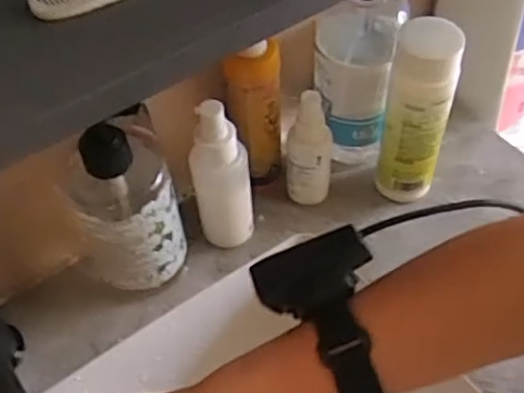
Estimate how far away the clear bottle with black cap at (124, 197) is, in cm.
45.1
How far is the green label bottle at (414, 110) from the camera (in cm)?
49.2
